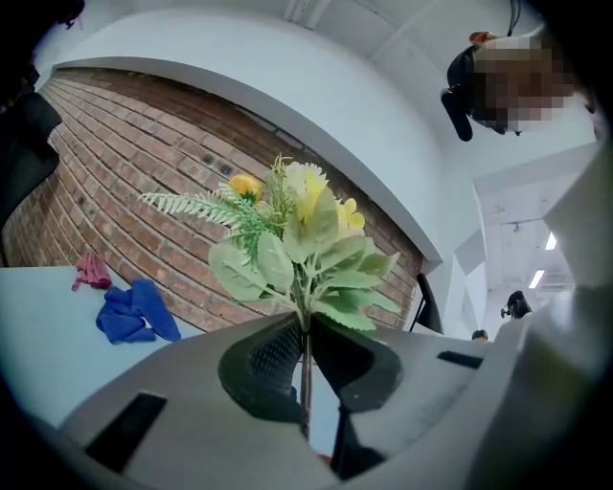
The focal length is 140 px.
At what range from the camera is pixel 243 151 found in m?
0.41

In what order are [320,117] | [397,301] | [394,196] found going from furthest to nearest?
[397,301]
[394,196]
[320,117]

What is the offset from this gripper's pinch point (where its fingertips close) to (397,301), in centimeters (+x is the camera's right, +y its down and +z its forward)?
(46.1, 24.8, 51.1)

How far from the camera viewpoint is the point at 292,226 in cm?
10.1

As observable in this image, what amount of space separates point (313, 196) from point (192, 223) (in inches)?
15.31

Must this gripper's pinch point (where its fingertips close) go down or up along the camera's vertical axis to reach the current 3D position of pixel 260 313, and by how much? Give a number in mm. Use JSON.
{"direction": "down", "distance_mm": 153}

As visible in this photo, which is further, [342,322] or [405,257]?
[405,257]

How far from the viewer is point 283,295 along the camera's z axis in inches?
3.88

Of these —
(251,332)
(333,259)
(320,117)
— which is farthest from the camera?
(320,117)

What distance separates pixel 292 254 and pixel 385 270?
7.0 centimetres

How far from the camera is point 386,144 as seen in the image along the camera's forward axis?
0.50 meters

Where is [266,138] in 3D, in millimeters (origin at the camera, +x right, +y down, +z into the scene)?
(-134, -369, 440)

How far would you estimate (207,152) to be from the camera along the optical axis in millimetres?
360

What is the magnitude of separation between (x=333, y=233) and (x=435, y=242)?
807mm

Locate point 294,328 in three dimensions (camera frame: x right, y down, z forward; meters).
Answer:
(-0.007, 0.058, 0.088)

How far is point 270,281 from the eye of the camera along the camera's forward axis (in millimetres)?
98

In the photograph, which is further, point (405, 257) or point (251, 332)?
point (405, 257)

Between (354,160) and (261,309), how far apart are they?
544mm

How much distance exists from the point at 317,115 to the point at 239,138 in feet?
0.87

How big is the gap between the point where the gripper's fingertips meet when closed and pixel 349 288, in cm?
3.3

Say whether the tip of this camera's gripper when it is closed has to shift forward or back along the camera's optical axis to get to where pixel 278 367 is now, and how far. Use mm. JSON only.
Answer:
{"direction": "back", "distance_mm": 42}

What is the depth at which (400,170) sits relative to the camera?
20.29 inches

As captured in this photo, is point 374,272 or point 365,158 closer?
point 374,272

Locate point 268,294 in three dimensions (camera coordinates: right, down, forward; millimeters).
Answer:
(-26, 38, 99)

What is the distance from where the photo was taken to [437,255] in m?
0.61

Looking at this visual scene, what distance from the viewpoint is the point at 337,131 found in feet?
1.28

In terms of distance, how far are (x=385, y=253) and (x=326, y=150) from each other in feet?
1.62
